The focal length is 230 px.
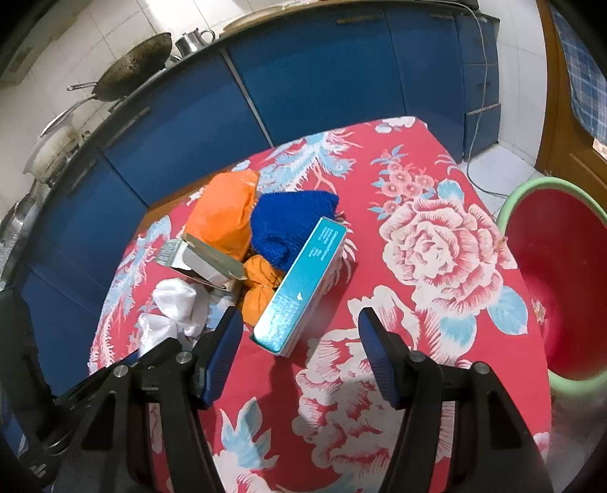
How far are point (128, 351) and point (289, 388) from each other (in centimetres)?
23.0

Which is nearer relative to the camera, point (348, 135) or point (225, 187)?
point (225, 187)

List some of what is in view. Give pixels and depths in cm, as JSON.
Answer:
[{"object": "bunched blue knitted cloth", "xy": [288, 220], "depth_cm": 15.8}, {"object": "long teal cardboard box", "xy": [304, 288], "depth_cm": 13.1}]

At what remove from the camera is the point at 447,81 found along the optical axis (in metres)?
0.570

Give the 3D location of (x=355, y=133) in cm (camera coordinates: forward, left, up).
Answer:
(30.6, -7.8, 17.4)

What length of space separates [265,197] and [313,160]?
0.153 meters

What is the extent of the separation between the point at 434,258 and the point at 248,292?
15.1cm

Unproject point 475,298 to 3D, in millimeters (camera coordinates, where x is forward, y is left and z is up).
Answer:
(128, -122, -33)

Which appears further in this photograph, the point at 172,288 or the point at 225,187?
the point at 225,187

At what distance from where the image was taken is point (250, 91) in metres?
0.454

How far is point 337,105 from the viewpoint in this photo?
552 millimetres

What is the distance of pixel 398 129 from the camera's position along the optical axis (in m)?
0.277

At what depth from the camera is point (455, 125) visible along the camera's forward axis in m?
0.732

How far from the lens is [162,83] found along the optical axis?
1.160 ft

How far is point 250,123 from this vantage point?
1.675ft

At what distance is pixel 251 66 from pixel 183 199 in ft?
1.158

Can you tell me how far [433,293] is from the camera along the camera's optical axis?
0.144 m
